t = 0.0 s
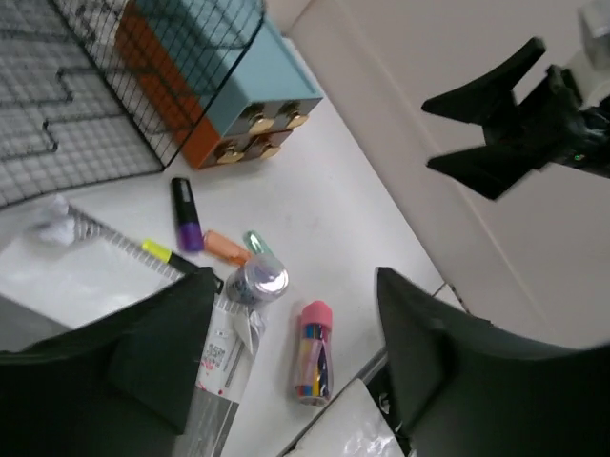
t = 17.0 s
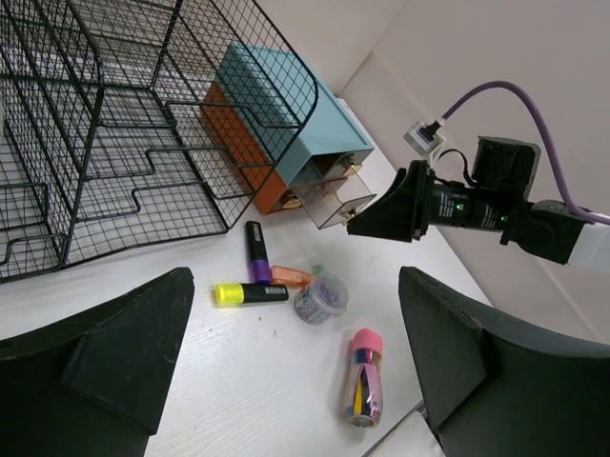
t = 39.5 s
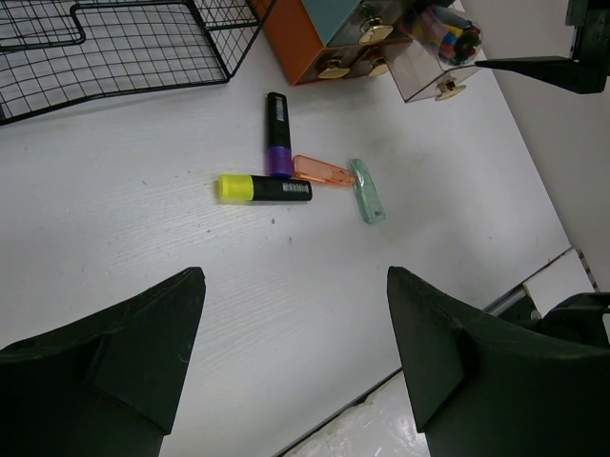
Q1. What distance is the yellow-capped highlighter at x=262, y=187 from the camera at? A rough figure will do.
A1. 15 inches

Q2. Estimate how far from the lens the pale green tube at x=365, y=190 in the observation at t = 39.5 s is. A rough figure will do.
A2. 18 inches

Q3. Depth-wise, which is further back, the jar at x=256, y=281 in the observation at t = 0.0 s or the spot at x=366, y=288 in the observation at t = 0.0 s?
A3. the spot at x=366, y=288 in the observation at t = 0.0 s

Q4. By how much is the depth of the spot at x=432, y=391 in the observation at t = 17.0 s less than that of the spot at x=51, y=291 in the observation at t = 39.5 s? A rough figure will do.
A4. 7 inches

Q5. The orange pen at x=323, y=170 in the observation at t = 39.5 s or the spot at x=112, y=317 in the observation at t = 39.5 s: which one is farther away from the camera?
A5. the orange pen at x=323, y=170 in the observation at t = 39.5 s

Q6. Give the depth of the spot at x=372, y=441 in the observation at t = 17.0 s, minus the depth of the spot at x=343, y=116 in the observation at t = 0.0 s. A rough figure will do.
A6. -17 inches

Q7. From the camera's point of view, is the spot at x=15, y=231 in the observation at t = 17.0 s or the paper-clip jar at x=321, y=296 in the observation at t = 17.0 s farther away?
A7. the paper-clip jar at x=321, y=296 in the observation at t = 17.0 s

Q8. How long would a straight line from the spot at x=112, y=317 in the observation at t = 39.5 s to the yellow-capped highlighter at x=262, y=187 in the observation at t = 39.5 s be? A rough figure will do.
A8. 12 inches

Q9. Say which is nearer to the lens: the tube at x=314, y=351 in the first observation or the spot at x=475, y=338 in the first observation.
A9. the spot at x=475, y=338 in the first observation

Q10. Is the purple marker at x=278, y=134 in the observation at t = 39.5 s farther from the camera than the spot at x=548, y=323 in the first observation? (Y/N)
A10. N

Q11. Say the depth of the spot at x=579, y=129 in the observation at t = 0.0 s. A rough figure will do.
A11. 11 inches

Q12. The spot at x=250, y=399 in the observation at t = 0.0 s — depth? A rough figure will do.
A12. 16 inches

